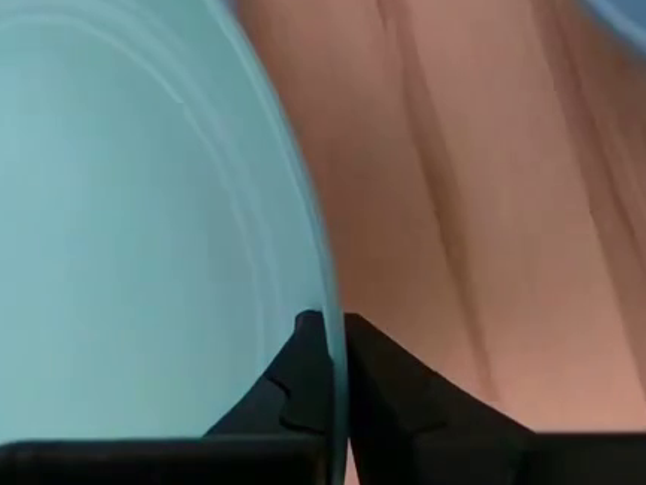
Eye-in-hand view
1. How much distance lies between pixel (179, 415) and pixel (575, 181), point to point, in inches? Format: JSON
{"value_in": 5.5}
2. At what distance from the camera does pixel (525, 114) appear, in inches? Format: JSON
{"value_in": 6.4}
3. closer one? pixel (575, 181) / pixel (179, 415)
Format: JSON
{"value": "pixel (179, 415)"}
